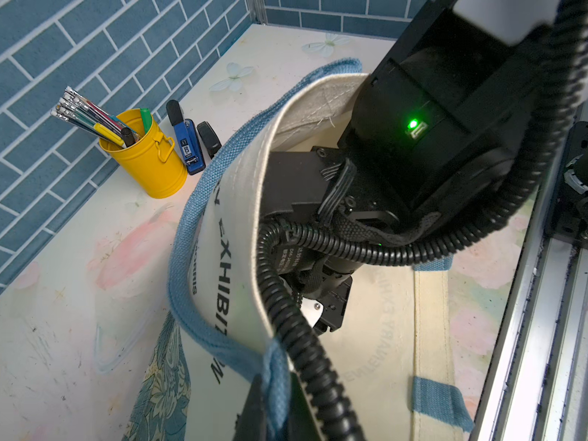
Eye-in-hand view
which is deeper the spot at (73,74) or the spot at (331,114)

The spot at (73,74), by depth.

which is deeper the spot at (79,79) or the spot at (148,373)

The spot at (79,79), by depth.

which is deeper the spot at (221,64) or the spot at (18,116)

The spot at (221,64), by depth.

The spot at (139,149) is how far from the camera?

The spot at (139,149) sits about 37.8 cm away.

